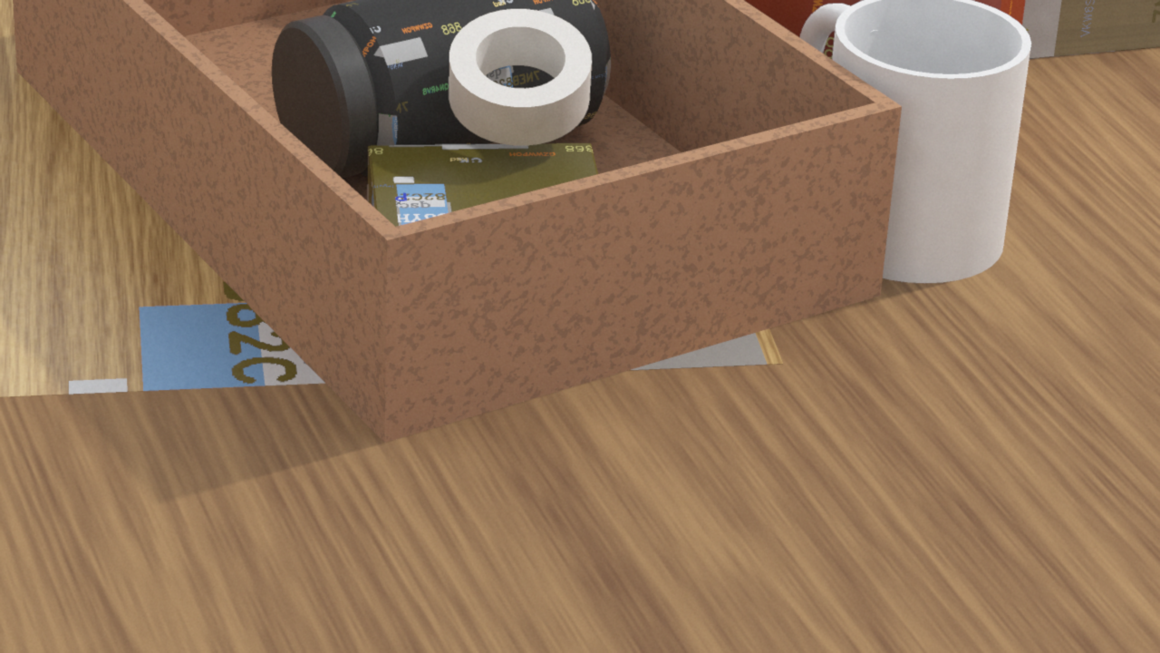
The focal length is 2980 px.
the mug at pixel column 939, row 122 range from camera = 103 cm
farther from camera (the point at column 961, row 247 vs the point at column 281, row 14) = the point at column 281, row 14
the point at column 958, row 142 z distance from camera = 104 cm
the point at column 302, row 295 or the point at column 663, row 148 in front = the point at column 302, row 295
